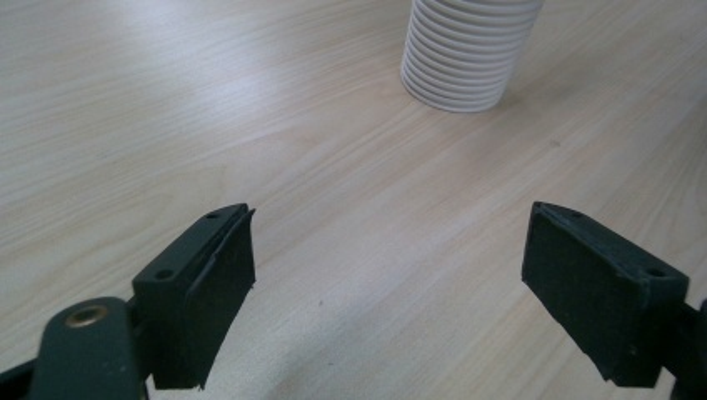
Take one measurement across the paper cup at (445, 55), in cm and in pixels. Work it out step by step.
Real size ~ 6.8 cm
Edge pixels: (404, 55), (517, 55)
Apparent size = 517 - 404 = 113 px
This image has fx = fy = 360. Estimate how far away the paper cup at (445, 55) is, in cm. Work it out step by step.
Depth = focal length * real size / apparent size = 360 * 6.8 / 113 = 21.7 cm
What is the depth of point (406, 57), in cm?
23.9
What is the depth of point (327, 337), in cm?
14.4
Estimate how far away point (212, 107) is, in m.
0.224
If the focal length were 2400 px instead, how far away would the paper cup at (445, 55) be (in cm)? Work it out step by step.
Depth = focal length * real size / apparent size = 2400 * 6.8 / 113 = 144.4 cm
